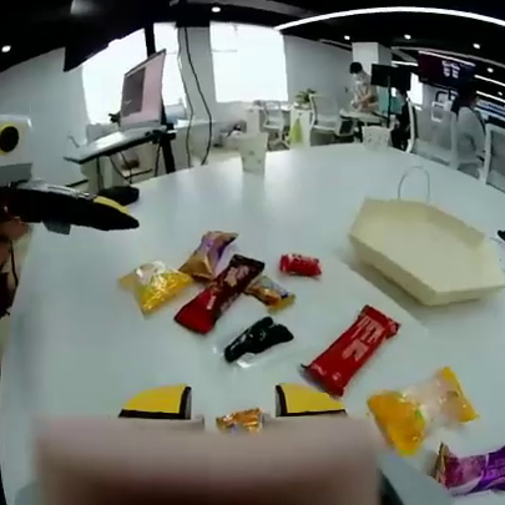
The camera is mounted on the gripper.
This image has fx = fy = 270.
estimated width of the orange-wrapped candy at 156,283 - 4.3 cm
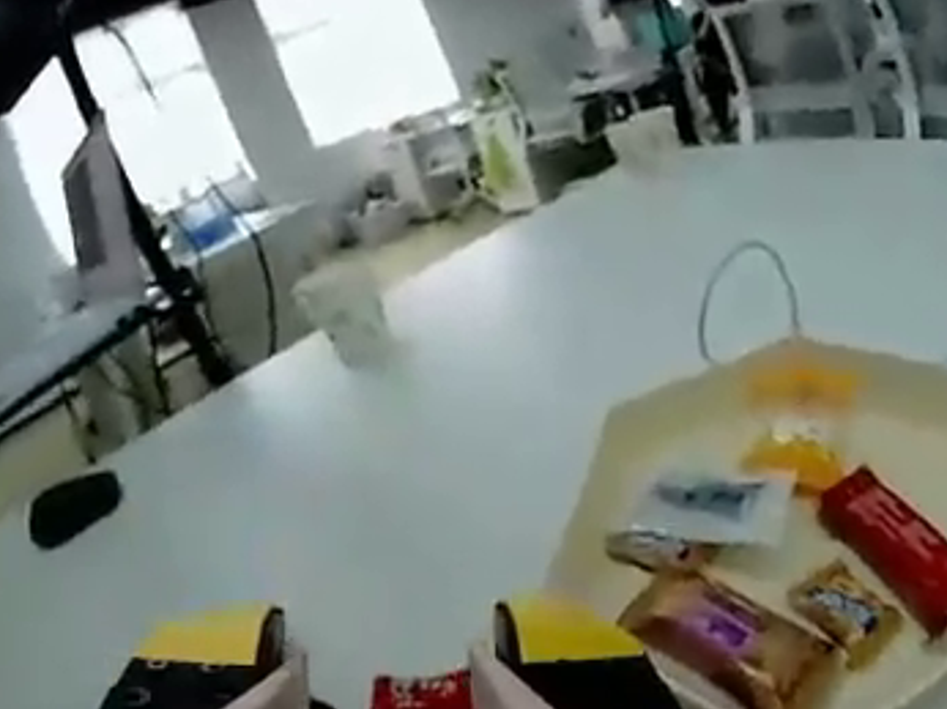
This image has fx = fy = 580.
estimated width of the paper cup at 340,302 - 6.5 cm
